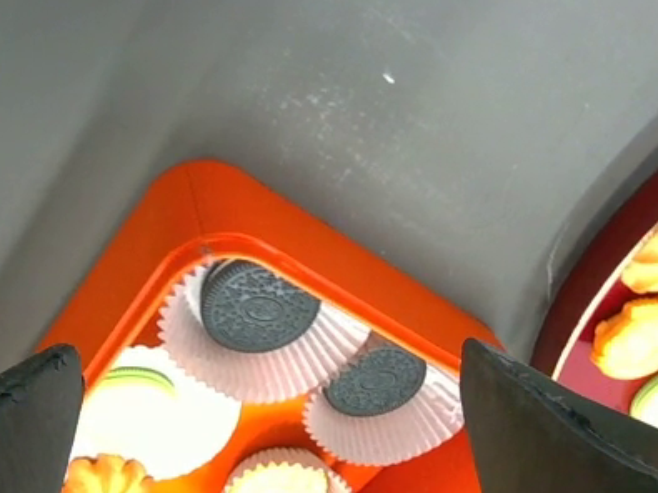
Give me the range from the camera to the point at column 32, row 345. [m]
Close to 0.240m.
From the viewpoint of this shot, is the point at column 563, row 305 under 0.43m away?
yep
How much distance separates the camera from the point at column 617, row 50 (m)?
0.247m or so.
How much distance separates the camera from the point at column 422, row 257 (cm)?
Close to 27.1cm.
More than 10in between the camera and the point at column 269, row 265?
nope
